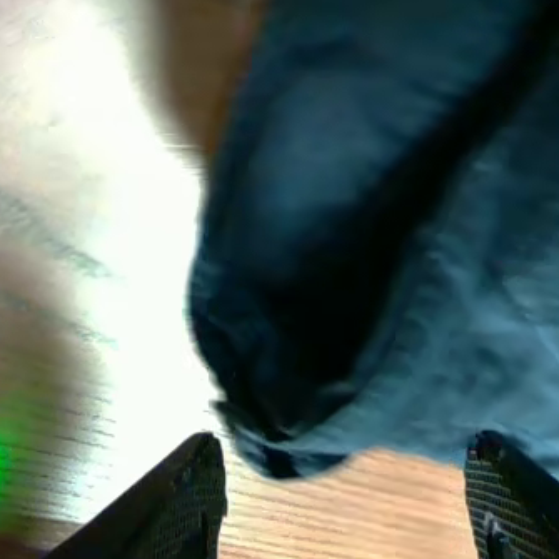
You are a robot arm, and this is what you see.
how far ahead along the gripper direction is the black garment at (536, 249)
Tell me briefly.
Roughly 3.7 centimeters ahead of the tips.
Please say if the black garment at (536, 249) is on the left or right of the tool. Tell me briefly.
Right, judging by the image.
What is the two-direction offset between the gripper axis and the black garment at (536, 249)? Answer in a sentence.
Move 4.2 centimeters right and 2.4 centimeters up.
